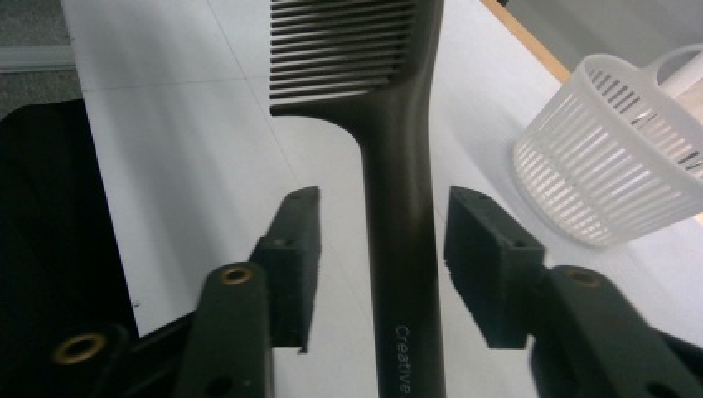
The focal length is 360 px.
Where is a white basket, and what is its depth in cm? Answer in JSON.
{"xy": [609, 153], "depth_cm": 24.6}
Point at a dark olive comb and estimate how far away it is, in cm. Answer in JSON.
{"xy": [352, 45], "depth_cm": 8.9}
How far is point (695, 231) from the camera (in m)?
0.366
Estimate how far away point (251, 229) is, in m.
0.215
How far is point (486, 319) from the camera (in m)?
0.082
